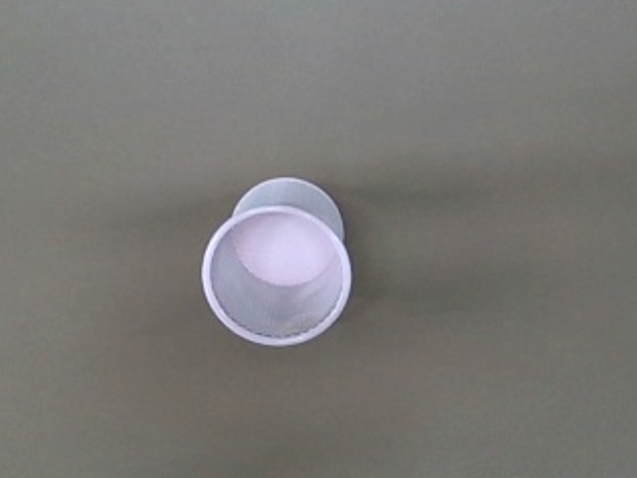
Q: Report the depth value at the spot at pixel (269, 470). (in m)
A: Close to 0.625 m.
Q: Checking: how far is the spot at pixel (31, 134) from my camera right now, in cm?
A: Around 55.3 cm.
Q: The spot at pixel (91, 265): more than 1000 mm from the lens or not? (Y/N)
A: N
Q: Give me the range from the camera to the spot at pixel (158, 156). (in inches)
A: Its depth is about 21.8 in.
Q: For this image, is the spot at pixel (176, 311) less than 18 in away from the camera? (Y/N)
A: N
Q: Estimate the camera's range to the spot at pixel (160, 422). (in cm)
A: 61.6 cm or so.
